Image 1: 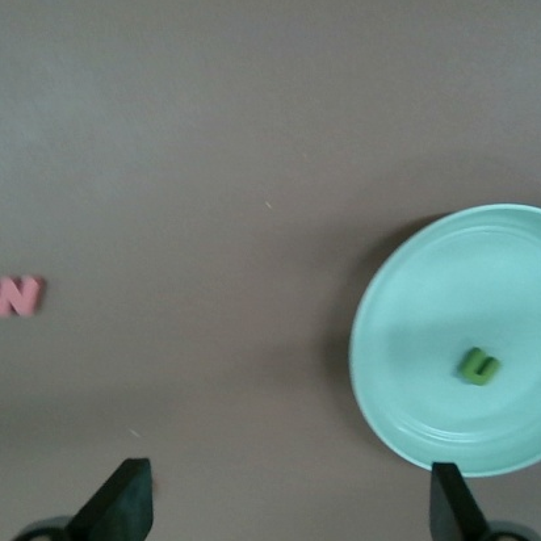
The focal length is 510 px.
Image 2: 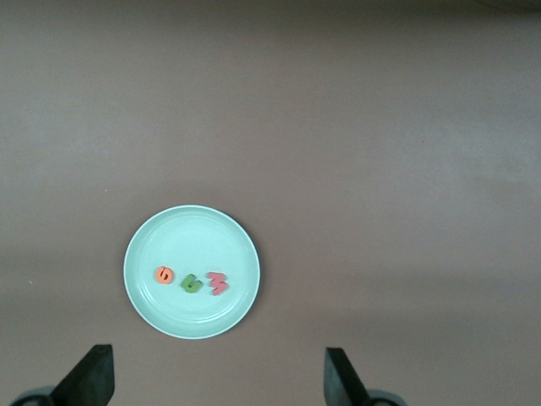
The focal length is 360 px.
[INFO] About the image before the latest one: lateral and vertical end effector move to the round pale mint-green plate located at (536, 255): 158 millimetres to the right, 62 millimetres up
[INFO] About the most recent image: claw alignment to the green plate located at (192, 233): 64 millimetres to the left, 3 millimetres up
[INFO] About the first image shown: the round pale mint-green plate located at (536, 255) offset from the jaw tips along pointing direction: 198 millimetres
